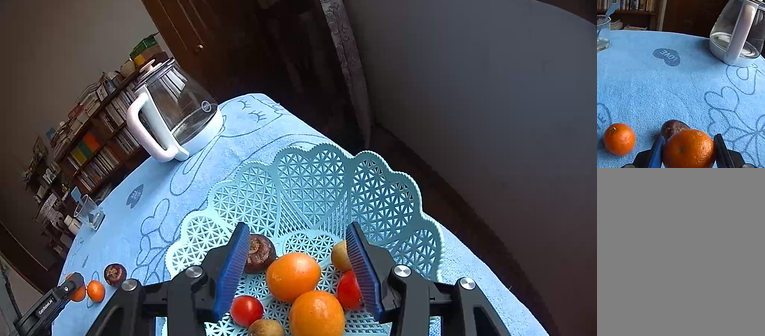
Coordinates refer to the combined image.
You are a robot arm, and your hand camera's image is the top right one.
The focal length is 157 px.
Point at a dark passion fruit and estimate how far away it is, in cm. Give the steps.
Position in the image: (672, 127)
Opposite edges: (660, 133), (683, 122)
Size in the image = √((683 − 660)² + (133 − 122)²) = 25 px
Physical size ≈ 3.2 cm
Distance = focal length × physical size / size in the image = 157 × 3.2 / 25 = 20.1 cm
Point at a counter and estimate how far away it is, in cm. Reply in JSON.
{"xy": [639, 88], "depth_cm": 25.5}
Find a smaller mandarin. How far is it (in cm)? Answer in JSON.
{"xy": [619, 138], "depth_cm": 15.6}
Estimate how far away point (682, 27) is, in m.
1.733
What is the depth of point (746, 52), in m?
0.373
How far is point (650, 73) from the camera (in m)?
0.292
